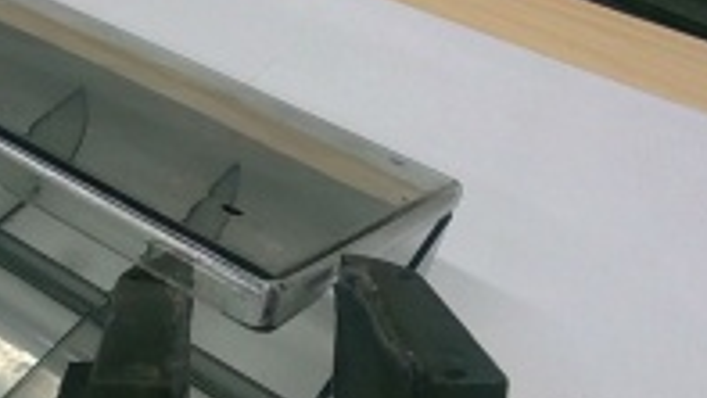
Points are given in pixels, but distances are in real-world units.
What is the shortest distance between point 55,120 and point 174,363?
0.242 ft

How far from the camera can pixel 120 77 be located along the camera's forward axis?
17.3 cm

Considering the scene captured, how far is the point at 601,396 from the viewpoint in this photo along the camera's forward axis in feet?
0.736

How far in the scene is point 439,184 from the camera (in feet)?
0.597

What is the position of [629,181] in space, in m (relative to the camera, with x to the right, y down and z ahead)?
(0.092, -0.005, 0.292)

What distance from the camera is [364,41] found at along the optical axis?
32.9cm

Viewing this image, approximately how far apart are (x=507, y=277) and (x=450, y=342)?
0.169 m

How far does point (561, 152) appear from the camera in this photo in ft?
0.973

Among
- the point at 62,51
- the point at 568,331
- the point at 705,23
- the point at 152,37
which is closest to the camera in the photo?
the point at 62,51

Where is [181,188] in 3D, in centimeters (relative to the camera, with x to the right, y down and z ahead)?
(-2.7, -0.2, 12.1)

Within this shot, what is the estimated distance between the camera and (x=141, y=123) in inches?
5.91

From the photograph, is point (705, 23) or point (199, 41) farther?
point (705, 23)

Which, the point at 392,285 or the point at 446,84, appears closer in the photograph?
the point at 392,285

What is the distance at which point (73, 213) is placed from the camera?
0.105 m

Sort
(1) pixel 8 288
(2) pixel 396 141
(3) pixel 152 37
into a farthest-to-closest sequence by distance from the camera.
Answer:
(3) pixel 152 37 > (2) pixel 396 141 > (1) pixel 8 288

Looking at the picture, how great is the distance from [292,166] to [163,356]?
8.8 centimetres

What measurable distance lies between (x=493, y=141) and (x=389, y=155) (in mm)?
115

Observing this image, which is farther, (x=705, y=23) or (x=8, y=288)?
(x=705, y=23)

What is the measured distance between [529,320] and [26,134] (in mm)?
163

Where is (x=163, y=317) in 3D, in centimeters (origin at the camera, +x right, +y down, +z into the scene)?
(-2.1, 1.3, 8.4)

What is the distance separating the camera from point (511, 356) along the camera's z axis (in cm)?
22.8

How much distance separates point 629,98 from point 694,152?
0.032 metres

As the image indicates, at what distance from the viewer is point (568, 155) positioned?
296 mm
